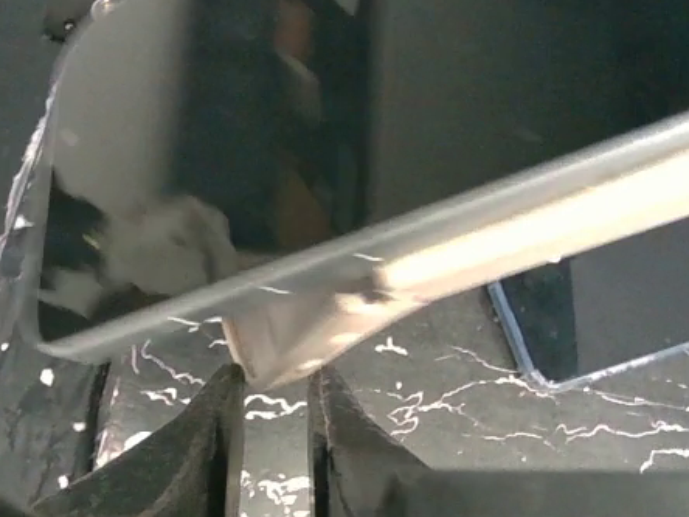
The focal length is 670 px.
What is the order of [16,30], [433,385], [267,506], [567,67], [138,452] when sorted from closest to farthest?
[567,67] → [138,452] → [267,506] → [433,385] → [16,30]

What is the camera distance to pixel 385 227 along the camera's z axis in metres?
0.072

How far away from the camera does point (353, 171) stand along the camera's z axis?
0.255ft

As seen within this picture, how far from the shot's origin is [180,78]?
10.1 centimetres

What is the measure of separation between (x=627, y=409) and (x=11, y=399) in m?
0.310

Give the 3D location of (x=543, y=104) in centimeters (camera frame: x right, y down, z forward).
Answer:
(1.9, -1.5, 6.8)

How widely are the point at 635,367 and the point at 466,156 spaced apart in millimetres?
334

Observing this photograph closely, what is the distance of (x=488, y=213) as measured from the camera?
0.068 metres

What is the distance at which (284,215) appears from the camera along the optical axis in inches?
3.21

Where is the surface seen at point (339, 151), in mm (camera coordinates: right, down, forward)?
(-1, -12, 80)

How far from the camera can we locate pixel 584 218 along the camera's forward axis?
0.222 feet

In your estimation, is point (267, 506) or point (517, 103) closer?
point (517, 103)

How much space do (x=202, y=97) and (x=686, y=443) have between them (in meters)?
0.346

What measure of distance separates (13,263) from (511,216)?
0.320 metres

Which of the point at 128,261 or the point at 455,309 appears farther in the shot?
the point at 455,309

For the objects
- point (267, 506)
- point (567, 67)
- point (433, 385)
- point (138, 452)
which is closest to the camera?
point (567, 67)

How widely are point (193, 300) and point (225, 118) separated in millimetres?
26

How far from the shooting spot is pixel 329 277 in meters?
0.079

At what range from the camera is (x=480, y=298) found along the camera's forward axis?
1.198 ft

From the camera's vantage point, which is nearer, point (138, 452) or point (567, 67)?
point (567, 67)

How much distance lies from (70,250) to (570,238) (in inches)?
2.92

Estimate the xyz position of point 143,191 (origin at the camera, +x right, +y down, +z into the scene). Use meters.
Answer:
(-0.029, -0.010, 0.098)

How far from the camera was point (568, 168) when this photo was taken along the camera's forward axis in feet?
0.209
